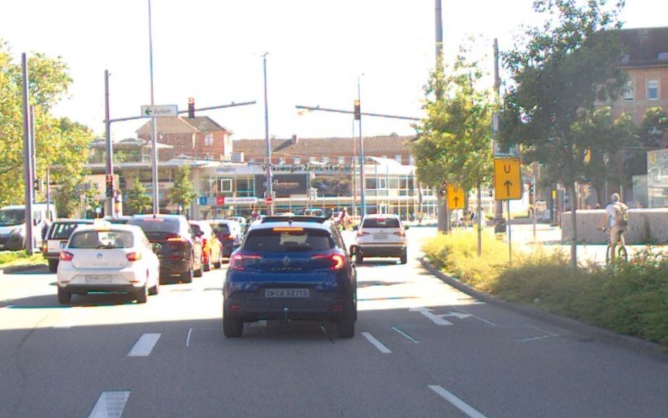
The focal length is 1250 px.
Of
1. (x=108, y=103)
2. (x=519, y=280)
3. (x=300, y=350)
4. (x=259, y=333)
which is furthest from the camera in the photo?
(x=108, y=103)

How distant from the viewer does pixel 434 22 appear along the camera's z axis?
173 feet

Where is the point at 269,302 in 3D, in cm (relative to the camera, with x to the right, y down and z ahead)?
(-82, 116, 1623)

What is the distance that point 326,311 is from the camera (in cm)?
1627

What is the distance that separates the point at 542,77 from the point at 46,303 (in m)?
10.2

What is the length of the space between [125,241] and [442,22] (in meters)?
31.1

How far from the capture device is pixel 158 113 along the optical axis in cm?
5193

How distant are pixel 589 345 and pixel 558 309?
15.7 feet

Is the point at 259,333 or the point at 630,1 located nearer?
the point at 259,333

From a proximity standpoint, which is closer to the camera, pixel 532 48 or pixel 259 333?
pixel 259 333

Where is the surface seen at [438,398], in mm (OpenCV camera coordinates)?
(921, 1593, 10941)

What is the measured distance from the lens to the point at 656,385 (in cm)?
1161

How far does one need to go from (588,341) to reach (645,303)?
1.29 meters

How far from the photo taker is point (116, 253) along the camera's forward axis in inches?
929

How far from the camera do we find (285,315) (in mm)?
16284

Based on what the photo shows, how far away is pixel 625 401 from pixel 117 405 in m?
4.33

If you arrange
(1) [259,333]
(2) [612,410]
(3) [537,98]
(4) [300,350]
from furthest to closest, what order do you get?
(3) [537,98]
(1) [259,333]
(4) [300,350]
(2) [612,410]

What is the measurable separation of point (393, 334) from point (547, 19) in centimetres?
713

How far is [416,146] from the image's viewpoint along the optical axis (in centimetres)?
4319

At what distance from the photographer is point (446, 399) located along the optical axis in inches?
434

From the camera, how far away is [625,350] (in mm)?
14753

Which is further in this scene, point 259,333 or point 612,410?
point 259,333

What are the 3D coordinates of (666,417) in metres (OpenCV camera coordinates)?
(2.65, 1.59, 9.81)
